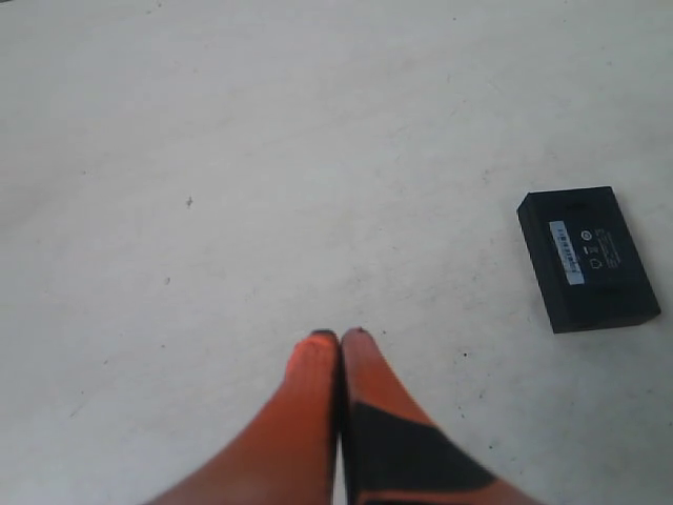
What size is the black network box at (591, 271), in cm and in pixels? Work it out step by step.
Real size ~ 8.5 cm
Opposite edges: (566, 190), (609, 327)
Apparent size = sqrt((609 - 566)**2 + (327 - 190)**2) = 144 px
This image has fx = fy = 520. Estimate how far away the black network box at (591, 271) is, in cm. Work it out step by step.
Distance = focal length * real size / apparent size = 520 * 8.5 / 144 = 30.7 cm
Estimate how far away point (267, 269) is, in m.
0.318
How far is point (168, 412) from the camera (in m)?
0.280
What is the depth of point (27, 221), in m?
0.332
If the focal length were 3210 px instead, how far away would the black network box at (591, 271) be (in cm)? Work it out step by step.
Distance = focal length * real size / apparent size = 3210 * 8.5 / 144 = 189.5 cm
